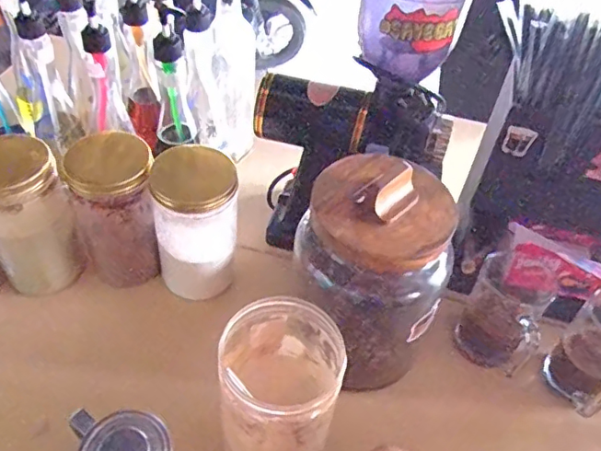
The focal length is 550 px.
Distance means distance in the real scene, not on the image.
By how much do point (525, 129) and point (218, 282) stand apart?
1.210 ft

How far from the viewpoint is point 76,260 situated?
63.5 centimetres

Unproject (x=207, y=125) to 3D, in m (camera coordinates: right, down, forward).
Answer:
(-0.125, -0.134, 0.739)

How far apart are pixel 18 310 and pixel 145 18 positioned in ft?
1.235

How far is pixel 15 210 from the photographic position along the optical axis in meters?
0.542

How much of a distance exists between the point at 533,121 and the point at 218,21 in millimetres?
386

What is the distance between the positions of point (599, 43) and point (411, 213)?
230 mm

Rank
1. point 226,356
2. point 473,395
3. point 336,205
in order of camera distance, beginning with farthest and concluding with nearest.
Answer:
point 473,395
point 336,205
point 226,356

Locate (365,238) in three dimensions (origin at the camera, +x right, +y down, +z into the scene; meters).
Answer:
(0.054, 0.011, 0.464)

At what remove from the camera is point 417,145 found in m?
0.597

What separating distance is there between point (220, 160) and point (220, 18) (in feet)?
0.706

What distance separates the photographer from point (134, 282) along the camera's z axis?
647 millimetres

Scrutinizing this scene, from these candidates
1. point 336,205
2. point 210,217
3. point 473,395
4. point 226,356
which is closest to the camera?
point 226,356

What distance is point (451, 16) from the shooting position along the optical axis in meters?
0.492

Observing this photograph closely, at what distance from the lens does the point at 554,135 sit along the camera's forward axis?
1.855ft

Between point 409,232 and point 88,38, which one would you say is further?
point 88,38

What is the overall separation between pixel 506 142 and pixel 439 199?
13.0 centimetres

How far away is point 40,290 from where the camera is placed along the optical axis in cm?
63.0

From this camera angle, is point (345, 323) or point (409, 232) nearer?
point (409, 232)

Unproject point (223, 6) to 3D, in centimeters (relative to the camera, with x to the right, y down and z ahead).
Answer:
(-9.5, -26.9, 67.7)

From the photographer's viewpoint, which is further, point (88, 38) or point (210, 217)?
point (88, 38)

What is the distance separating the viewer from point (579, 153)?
1.863 feet

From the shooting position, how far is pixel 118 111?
0.659 metres
